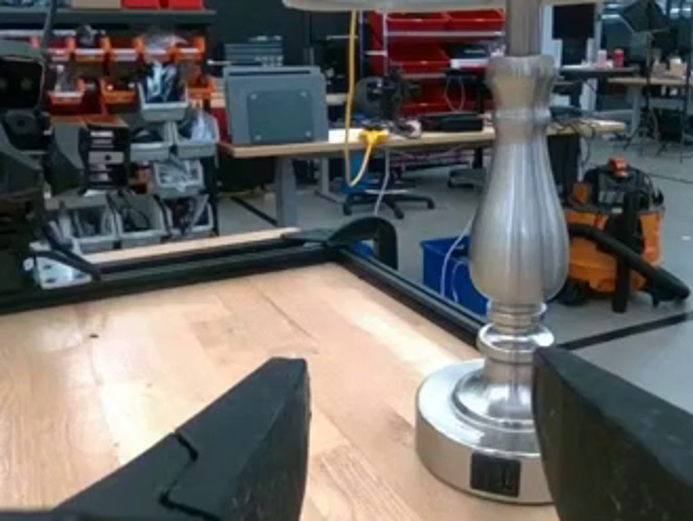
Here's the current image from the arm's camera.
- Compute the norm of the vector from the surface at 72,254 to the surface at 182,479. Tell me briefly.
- Roughly 0.759 m in a straight line.
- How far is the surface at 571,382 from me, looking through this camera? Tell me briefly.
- That's 0.090 m.
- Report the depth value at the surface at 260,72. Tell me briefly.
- 2.377 m from the camera.
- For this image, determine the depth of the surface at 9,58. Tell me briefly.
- It's 0.521 m away.
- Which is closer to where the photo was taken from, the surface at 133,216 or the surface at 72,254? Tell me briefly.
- I'd say the surface at 72,254.
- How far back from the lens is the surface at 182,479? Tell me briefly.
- Close to 0.063 m.
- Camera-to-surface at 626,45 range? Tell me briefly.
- It's 5.069 m away.
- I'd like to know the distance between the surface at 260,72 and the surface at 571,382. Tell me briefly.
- Around 2.407 m, point to point.
